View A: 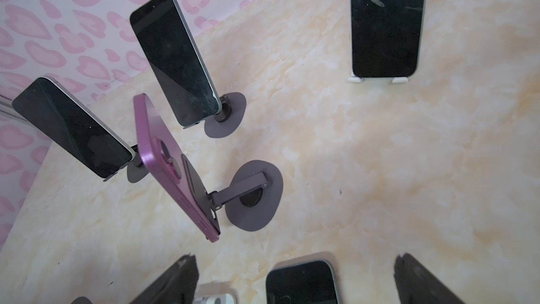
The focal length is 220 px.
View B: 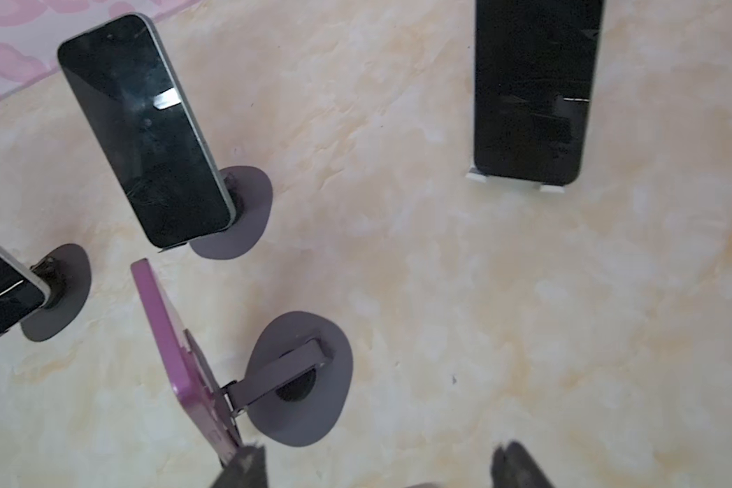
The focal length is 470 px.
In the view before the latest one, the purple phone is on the left.
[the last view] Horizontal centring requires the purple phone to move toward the right.
